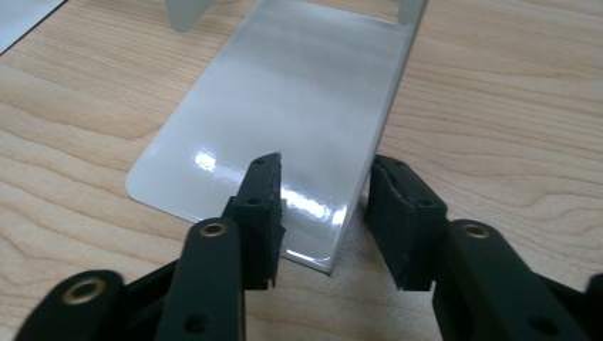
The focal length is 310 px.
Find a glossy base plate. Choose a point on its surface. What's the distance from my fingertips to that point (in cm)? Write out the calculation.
Where the fingertips would meet: at (325, 188), depth ≈ 11.2 cm
Glossy base plate: at (289, 95), depth ≈ 14.1 cm
Ahead = object depth − fingertip depth = 14.1 − 11.2 = 2.9 cm
Right of the fingertips ≈ -1.4 cm
Down from the fingertips ≈ -4.0 cm
Distance = √(ahead² + right² + down²) = √(2.9² + (-1.4)² + (-4.0)²) = 5.1 cm
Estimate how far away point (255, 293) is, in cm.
9.8
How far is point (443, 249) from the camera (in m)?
0.07
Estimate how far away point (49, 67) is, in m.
0.15
